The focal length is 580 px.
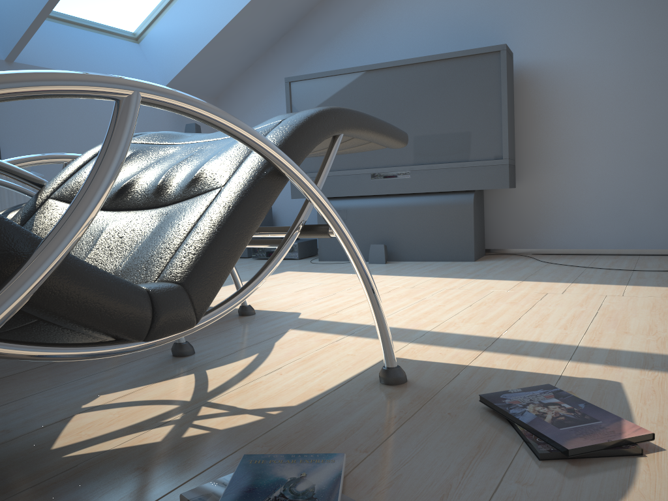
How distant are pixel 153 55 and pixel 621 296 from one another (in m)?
4.23

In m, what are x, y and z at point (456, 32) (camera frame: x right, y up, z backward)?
(0.93, 1.65, -4.38)

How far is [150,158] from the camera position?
1.43 metres

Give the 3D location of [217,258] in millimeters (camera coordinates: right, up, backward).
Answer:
(-199, -14, -991)

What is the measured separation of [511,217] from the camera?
4318 millimetres

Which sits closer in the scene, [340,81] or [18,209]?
[18,209]

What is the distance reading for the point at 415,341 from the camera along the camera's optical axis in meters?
1.94

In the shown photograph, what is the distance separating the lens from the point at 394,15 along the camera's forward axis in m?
4.61

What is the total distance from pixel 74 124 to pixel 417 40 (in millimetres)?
2685

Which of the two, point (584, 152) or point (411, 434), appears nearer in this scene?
point (411, 434)

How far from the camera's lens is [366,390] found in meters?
1.48

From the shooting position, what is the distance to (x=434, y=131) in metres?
4.09

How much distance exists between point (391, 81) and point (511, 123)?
90 centimetres

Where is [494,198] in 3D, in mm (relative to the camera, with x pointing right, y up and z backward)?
(1213, 391, -4365)

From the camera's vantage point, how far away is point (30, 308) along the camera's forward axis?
748mm

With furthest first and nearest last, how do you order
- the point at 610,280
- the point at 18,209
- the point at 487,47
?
the point at 487,47 > the point at 610,280 > the point at 18,209

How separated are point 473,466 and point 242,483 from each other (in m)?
0.41

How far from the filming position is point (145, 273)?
3.33 ft

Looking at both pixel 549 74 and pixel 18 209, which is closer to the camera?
pixel 18 209

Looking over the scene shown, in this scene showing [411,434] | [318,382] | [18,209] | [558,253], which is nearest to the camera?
[411,434]

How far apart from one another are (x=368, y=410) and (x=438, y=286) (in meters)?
1.79

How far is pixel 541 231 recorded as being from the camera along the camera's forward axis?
13.8ft

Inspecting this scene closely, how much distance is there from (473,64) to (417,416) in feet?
10.5
